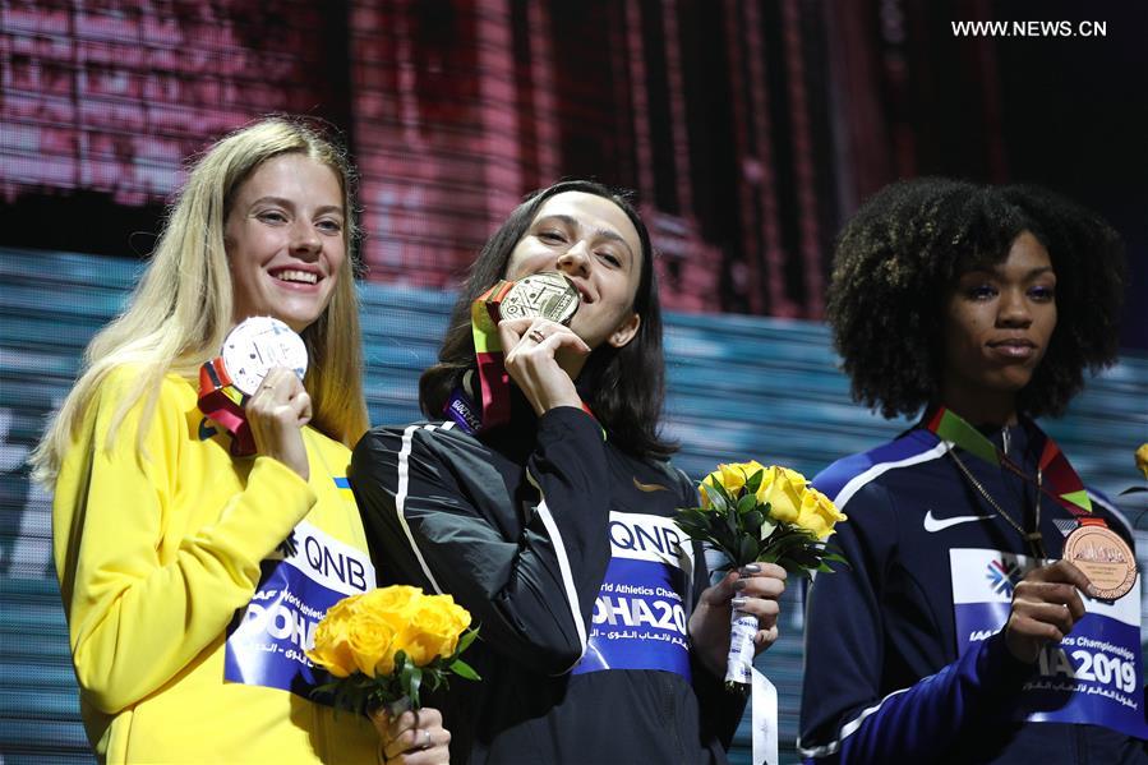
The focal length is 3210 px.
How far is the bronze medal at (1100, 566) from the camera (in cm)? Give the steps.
Edges: (1077, 526), (1127, 594)
Actual size ≈ 18.4 cm
Size in pixels = √((1127 - 1077)² + (594 - 526)²) = 84 px
Depth = focal length · actual size / size in pixels = 3210 · 18.4 / 84 = 703.1 cm
